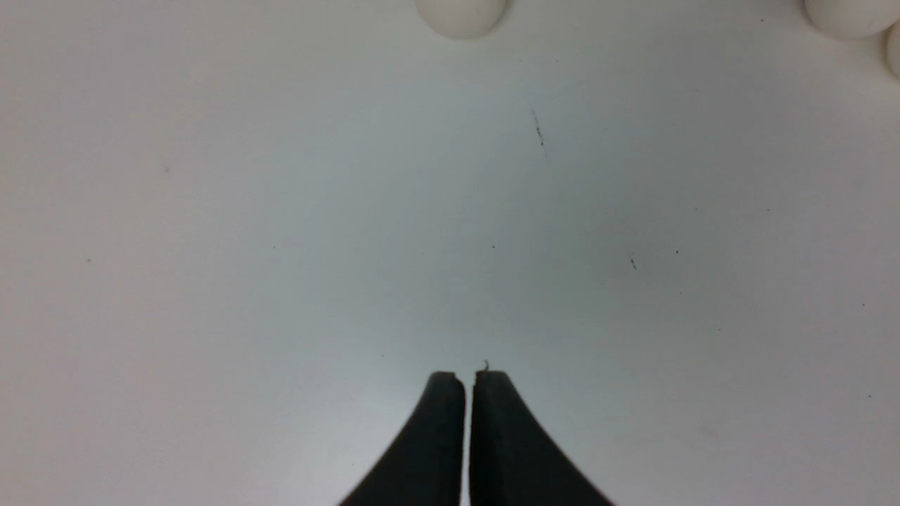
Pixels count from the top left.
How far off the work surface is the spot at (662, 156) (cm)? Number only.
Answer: 0.0
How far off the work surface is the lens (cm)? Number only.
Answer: 27.7
